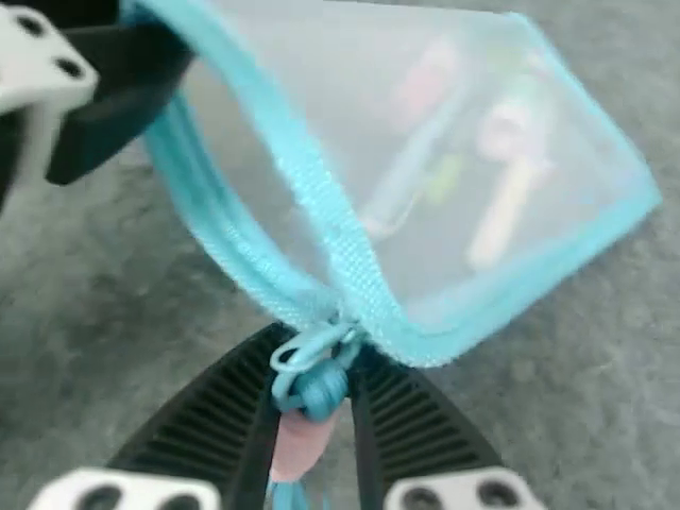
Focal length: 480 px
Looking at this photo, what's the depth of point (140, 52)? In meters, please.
Approximately 0.109 m
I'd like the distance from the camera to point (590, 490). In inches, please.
Approximately 7.9 in
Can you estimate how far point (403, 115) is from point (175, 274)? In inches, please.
Approximately 4.8 in
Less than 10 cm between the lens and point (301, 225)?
No
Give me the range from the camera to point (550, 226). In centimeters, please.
Approximately 21.0 cm
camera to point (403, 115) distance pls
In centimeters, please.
Approximately 22.1 cm
